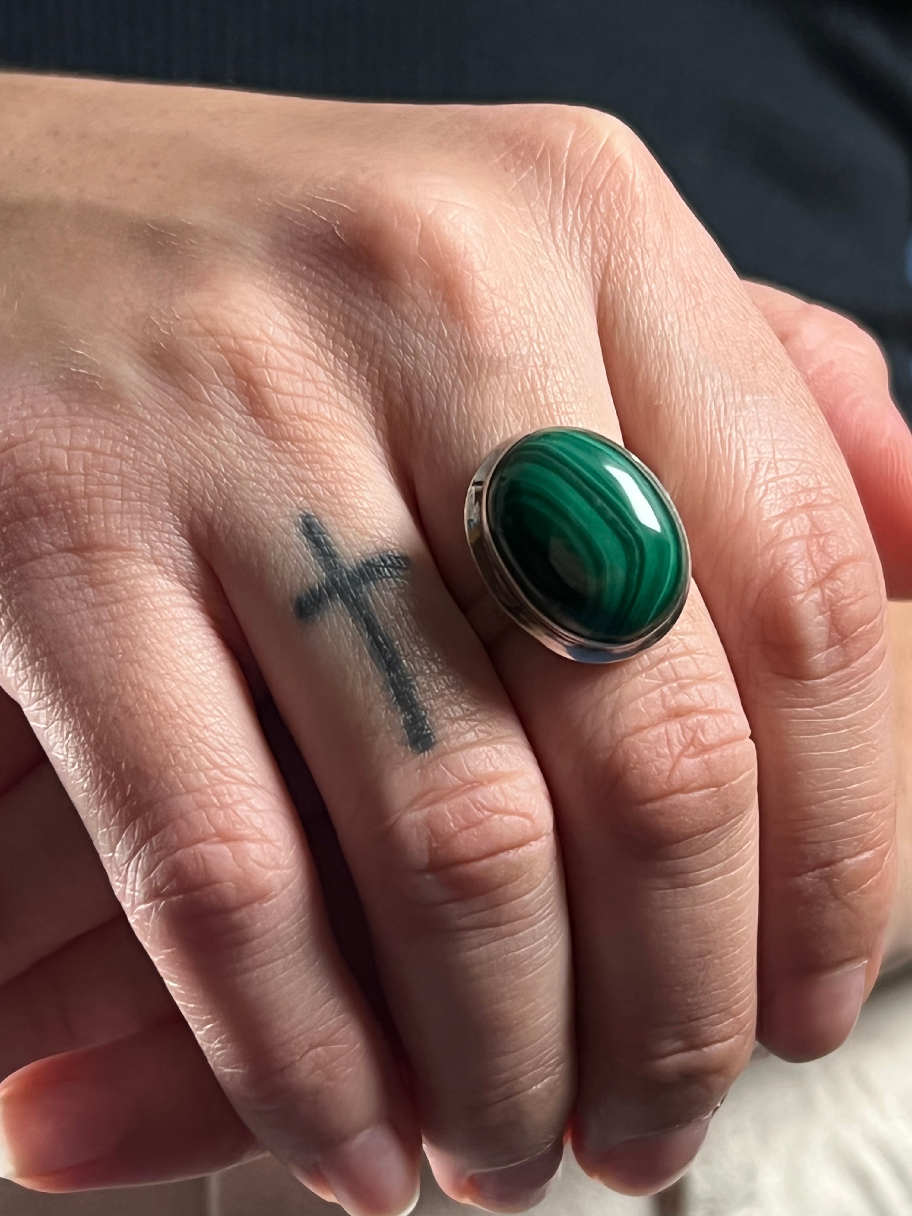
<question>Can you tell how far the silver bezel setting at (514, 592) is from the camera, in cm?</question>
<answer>15.8 centimeters</answer>
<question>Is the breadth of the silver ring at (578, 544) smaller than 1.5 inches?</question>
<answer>Yes</answer>
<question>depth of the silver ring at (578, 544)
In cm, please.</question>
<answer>15.8 centimeters</answer>
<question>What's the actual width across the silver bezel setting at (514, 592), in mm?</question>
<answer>20 millimeters</answer>
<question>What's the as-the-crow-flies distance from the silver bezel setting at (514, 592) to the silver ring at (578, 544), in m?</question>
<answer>0.008 meters</answer>
